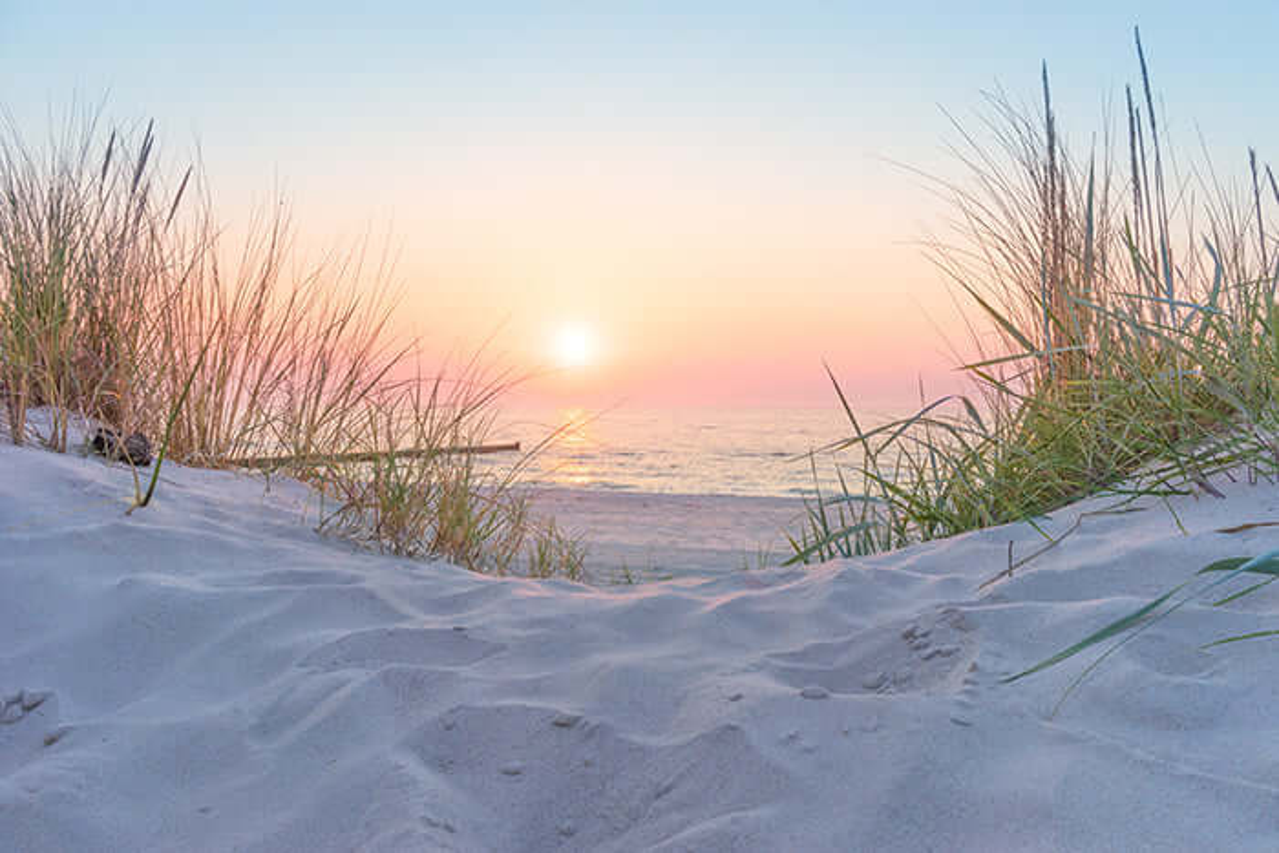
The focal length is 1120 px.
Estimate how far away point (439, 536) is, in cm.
405.2
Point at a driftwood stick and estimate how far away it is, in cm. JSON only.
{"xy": [369, 457], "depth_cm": 423.9}
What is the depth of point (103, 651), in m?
2.980
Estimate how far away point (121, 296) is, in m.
4.682
